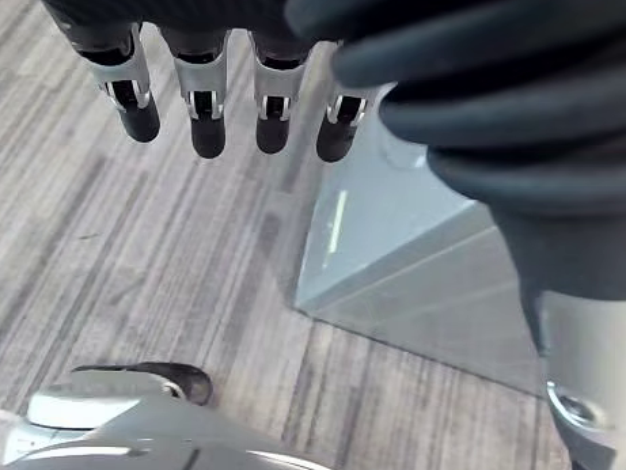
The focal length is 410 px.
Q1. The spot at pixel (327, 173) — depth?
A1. 71.8 cm

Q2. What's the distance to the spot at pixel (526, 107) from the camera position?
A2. 7.4 cm

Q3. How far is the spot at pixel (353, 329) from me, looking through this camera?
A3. 65.7 cm

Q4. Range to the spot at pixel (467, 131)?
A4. 8.3 cm

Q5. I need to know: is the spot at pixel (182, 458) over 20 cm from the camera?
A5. yes

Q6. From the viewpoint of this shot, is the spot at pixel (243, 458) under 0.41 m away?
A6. yes

